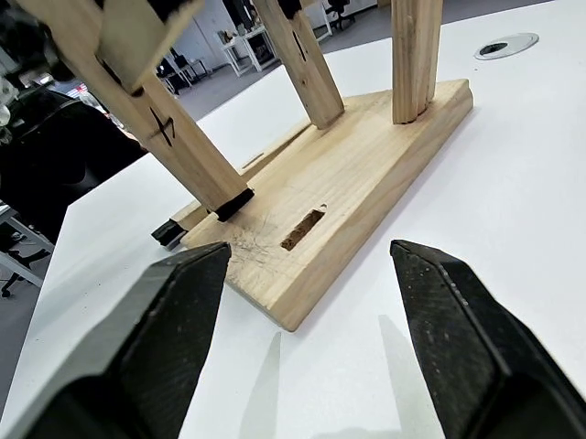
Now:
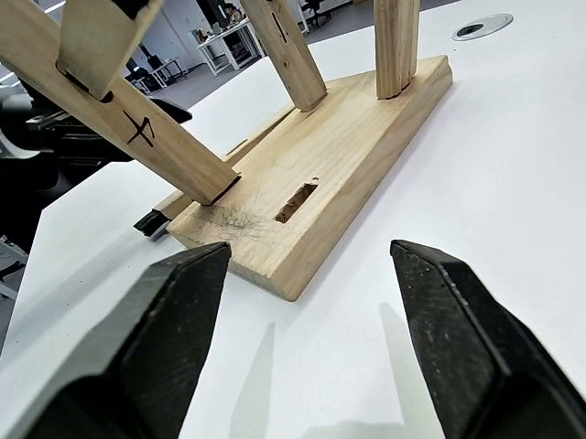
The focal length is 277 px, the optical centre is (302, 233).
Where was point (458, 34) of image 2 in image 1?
[480, 52]
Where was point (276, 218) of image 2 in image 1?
[282, 244]
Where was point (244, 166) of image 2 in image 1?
[258, 183]
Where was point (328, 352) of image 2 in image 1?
[324, 389]
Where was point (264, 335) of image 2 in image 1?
[264, 362]
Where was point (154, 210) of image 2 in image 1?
[171, 220]
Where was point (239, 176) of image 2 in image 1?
[252, 193]
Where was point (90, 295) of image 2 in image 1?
[106, 300]
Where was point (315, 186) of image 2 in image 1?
[322, 213]
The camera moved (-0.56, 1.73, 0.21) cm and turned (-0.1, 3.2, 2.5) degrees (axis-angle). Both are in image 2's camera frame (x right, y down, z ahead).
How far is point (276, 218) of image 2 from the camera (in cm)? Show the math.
Same point in image 1: (282, 244)
Lens distortion: small
With the camera's turn undone = (282, 244) rotated by (0.1, -3.2, -2.5) degrees = (267, 245)
Disparity in y = 245 - 218 = 27 px
Pixels from centre = 245 - 233 = 12 px
Depth = (focal length · move down - pixels from centre · move ahead) / disparity = (277 · 1.73 - 12 · 0.21) / 27 = (479.21 - 2.52) / 27 = 476.69 / 27 = 17.7 cm
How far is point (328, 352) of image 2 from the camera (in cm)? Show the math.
Same point in image 1: (324, 389)
Lens distortion: small
With the camera's turn undone = (324, 389) rotated by (0.1, -3.2, -2.5) degrees = (315, 387)
Disparity in y = 387 - 352 = 35 px
Pixels from centre = 387 - 233 = 154 px
Depth = (focal length · move down - pixels from centre · move ahead) / disparity = (277 · 1.73 - 154 · 0.21) / 35 = (479.21 - 32.34) / 35 = 446.87 / 35 = 12.8 cm
